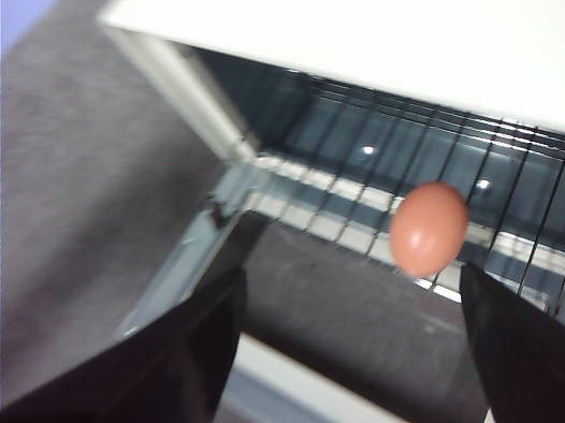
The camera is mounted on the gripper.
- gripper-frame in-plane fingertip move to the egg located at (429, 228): right: 4 cm, down: 6 cm
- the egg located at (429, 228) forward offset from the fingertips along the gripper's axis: 15 cm
